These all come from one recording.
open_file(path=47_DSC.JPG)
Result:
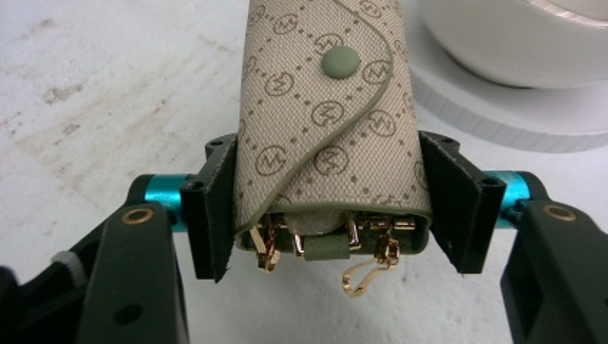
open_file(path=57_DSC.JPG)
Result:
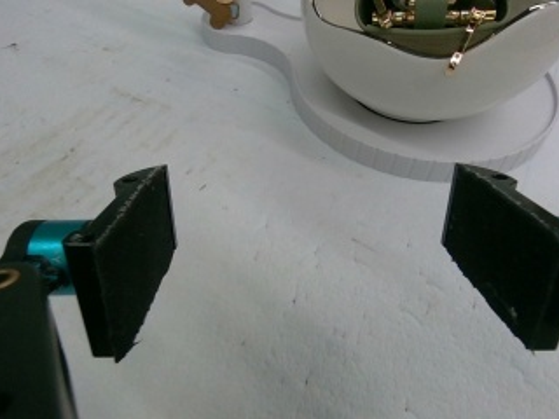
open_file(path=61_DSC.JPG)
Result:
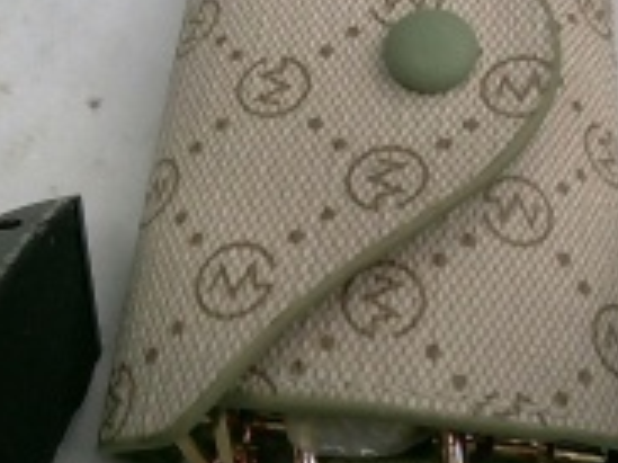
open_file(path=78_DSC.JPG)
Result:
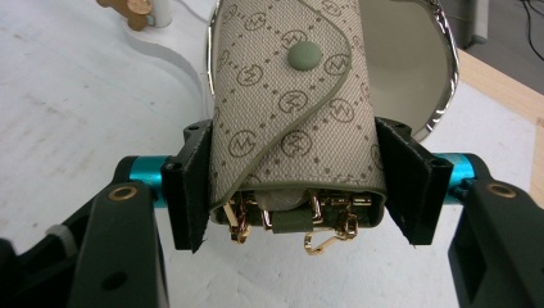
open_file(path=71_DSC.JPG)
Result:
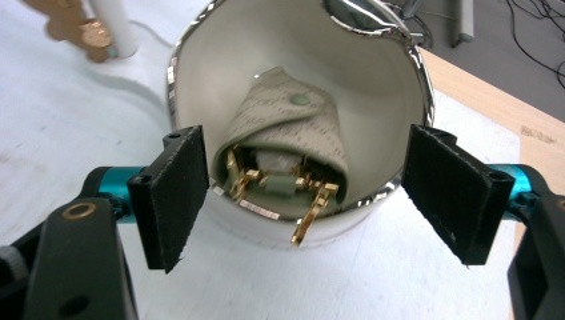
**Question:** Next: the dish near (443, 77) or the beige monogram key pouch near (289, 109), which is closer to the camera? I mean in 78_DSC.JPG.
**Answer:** It's the beige monogram key pouch.

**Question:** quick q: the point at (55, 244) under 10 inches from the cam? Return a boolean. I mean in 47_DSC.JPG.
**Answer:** True

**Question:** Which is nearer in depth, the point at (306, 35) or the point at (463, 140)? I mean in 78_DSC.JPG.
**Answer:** the point at (306, 35)

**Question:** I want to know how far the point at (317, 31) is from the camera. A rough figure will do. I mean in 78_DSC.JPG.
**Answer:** Maybe 4 inches.

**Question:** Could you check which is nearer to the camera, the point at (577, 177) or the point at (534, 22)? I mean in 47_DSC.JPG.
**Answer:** The point at (534, 22), by the look of it.

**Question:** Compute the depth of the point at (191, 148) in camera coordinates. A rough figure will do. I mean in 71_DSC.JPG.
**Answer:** Close to 4 inches.

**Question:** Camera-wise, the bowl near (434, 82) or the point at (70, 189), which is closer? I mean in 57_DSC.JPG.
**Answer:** The bowl near (434, 82) is nearer.

